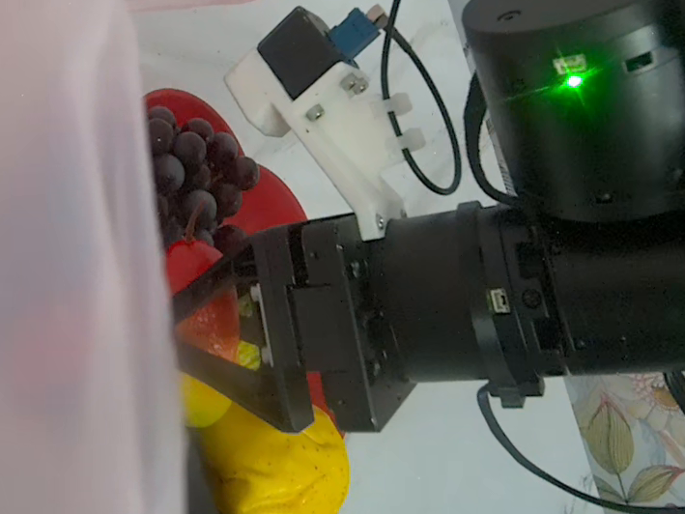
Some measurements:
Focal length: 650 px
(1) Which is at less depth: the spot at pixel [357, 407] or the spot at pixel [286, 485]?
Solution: the spot at pixel [357, 407]
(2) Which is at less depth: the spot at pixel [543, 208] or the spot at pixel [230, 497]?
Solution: the spot at pixel [543, 208]
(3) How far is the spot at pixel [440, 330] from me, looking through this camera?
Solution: 0.238 metres
